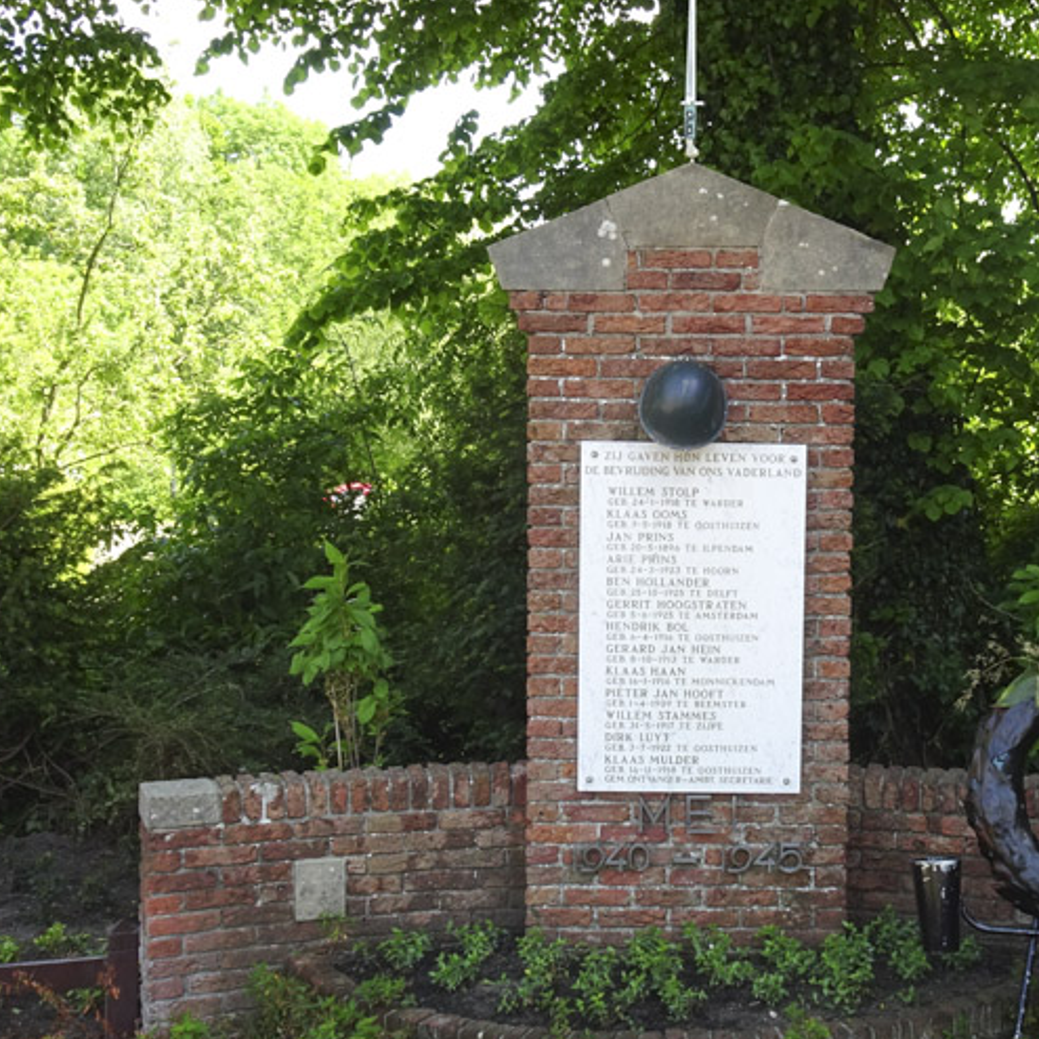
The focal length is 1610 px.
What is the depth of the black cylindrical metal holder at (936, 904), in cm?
562.9
